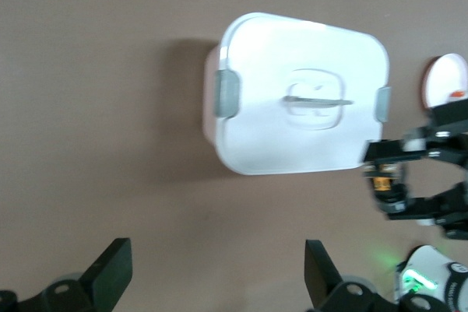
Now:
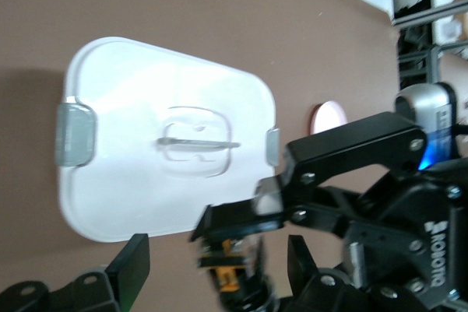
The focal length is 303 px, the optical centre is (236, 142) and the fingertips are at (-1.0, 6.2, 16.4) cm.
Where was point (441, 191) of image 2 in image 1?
out of view
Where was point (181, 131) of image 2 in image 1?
[302, 90]
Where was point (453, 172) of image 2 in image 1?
out of view
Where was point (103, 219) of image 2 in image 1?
[246, 158]
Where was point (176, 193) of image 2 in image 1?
[296, 141]
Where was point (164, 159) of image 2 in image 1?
[288, 114]
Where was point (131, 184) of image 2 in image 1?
[264, 133]
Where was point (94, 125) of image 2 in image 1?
[240, 86]
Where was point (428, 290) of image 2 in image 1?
out of view
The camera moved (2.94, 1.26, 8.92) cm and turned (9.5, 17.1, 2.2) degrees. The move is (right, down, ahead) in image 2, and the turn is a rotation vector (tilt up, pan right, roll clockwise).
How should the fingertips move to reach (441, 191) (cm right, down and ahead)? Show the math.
Match in image 1: out of view, so can't triangulate
Depth ≈ 15.8 cm
Right of the camera = (x - centre x) × depth / focal length = (441 - 236) × 15.8 / 303 = 10.7 cm
Down from the camera = (y - centre y) × depth / focal length = (191 - 142) × 15.8 / 303 = 2.6 cm
From the fingertips = (right, down, depth) - fingertips = (10.7, 2.6, 15.8) - (-1.0, 6.2, 16.4) = (11.7, -3.6, -0.6) cm
Would the fingertips close on that exact spot? no
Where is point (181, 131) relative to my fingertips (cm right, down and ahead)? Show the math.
Match in image 1: (302, 90)
Lens distortion: small
Corrected for the turn = (302, 90) rotated by (-9.5, -17.1, -2.2) degrees = (209, 141)
Parallax in x = 209 - 181 = 28 px
Pixels from centre = 209 - 236 = -27 px
Depth = (focal length × move right - pixels from centre × move ahead) / parallax = (303 × 2.94 - (-27) × 8.92) / 28 = (890.82 - (-240.84)) / 28 = 1131.66 / 28 = 40.4 cm
Right of the camera ≈ -7.5 cm
Down from the camera ≈ -1.5 cm
From the fingertips = (right, down, depth) - fingertips = (-7.5, -1.5, 40.4) - (-1.0, 6.2, 16.4) = (-6.5, -7.7, 24.0) cm
Would the fingertips close on that exact spot? no
